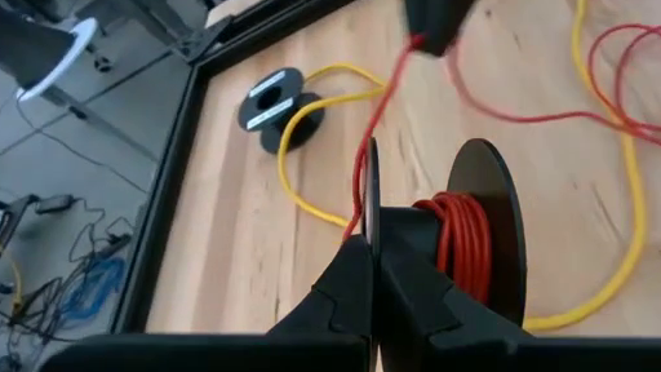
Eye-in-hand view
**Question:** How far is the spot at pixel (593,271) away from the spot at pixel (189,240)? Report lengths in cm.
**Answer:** 29.6 cm

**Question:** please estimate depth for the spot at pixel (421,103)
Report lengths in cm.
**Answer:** 30.3 cm

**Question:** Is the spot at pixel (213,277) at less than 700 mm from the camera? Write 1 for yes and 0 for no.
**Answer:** 1

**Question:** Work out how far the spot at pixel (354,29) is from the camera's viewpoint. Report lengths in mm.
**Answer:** 401 mm

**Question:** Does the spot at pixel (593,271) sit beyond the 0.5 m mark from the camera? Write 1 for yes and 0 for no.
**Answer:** 0

